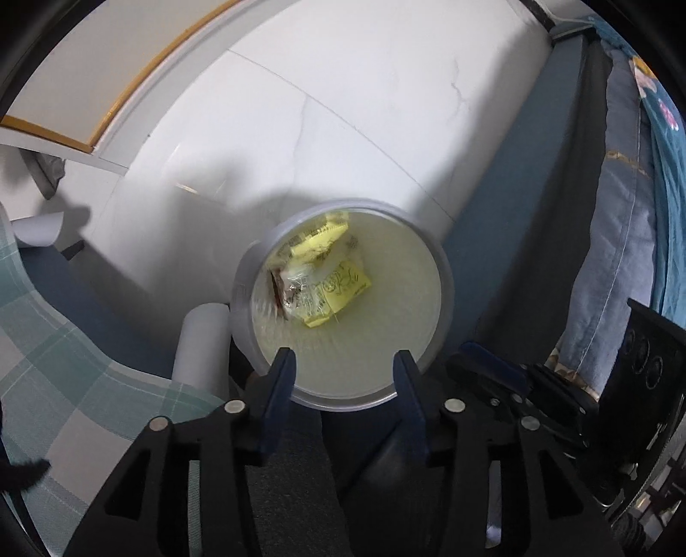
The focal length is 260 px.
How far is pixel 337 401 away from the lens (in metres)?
0.255

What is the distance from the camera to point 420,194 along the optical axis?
18.04 inches

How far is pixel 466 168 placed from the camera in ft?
1.551

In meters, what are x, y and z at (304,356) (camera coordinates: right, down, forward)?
(-0.048, 0.082, 0.332)

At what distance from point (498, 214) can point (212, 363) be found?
1.525 feet

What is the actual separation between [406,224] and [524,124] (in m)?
0.543

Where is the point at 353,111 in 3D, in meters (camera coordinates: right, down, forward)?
(0.020, -0.323, 0.391)

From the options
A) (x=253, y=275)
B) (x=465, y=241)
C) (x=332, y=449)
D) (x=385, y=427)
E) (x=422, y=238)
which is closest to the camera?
(x=253, y=275)

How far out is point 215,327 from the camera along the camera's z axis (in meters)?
0.326

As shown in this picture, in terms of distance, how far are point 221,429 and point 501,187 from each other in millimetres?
516

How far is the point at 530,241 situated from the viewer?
0.896ft

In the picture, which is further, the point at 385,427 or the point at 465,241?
the point at 465,241

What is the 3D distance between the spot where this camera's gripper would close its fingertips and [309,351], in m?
0.231

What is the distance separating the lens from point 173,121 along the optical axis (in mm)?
310

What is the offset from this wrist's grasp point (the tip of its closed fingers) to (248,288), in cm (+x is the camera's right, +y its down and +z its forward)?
(-7.1, -3.8, 6.3)

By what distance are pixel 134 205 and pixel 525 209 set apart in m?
0.623

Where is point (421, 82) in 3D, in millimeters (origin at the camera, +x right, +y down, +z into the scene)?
(166, -440, 405)

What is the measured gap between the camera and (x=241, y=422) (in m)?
0.072

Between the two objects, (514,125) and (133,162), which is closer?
(133,162)

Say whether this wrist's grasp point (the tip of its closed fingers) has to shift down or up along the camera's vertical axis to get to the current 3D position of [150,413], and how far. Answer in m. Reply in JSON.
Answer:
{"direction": "down", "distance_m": 0.070}

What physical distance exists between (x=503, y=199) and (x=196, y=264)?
1.725ft

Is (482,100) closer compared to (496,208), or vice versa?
(496,208)

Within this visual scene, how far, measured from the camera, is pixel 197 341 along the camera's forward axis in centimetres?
28.5

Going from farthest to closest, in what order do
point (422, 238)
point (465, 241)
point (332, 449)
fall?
point (465, 241) → point (332, 449) → point (422, 238)

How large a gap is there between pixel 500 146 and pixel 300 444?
68.9 cm

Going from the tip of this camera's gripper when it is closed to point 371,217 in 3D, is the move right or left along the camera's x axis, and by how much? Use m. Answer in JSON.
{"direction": "right", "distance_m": 0.028}

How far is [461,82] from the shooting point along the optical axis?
42.4 cm
